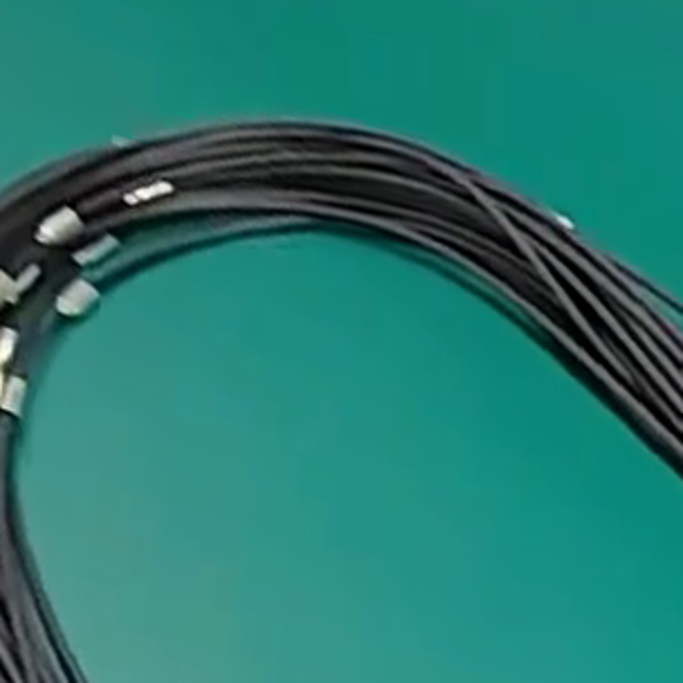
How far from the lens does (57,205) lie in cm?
59.9

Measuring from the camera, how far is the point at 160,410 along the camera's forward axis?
1.936 feet

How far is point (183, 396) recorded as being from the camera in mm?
589

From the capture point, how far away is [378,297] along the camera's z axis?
0.588m

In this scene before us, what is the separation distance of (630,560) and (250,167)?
0.651ft

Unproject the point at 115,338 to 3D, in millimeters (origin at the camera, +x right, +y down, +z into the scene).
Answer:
(-80, -1, 592)

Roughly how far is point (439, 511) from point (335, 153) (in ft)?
0.444

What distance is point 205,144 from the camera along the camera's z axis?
1.991 ft

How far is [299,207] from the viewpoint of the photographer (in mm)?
601

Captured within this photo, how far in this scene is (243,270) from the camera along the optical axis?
0.596 meters

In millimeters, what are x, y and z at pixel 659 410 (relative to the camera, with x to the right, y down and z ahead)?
(103, 22, 526)

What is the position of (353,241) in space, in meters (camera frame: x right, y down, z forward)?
(0.005, -0.037, 0.597)

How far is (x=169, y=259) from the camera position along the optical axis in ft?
1.960

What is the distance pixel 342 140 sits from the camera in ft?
1.945
